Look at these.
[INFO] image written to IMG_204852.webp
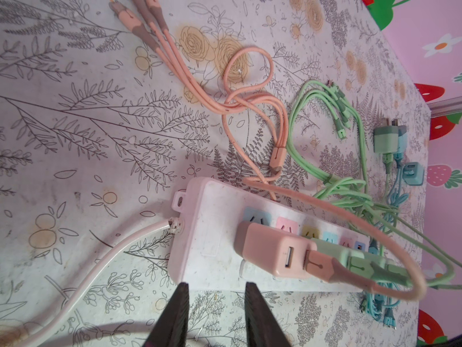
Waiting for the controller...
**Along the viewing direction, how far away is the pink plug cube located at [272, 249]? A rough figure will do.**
125mm

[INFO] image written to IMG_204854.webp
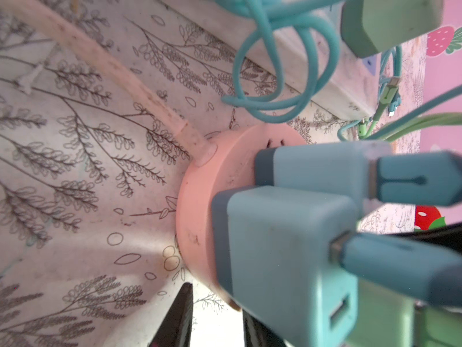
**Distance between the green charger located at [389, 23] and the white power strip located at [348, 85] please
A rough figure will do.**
38mm

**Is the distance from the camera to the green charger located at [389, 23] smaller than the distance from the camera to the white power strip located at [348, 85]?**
yes

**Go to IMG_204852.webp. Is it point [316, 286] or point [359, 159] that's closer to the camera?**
point [316, 286]

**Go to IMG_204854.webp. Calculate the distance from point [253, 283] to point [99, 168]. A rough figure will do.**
75mm

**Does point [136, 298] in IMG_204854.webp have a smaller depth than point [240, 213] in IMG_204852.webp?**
yes

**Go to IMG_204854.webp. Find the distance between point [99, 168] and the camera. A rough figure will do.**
79mm

